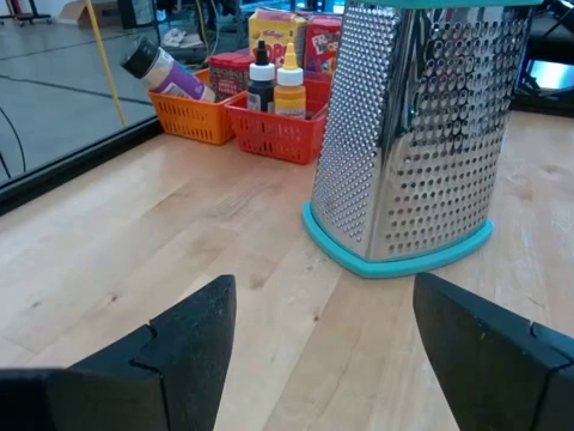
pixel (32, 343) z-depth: 23.1 cm
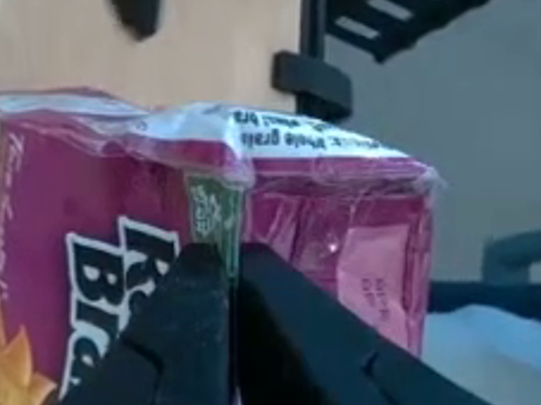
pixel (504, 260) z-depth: 109.0 cm
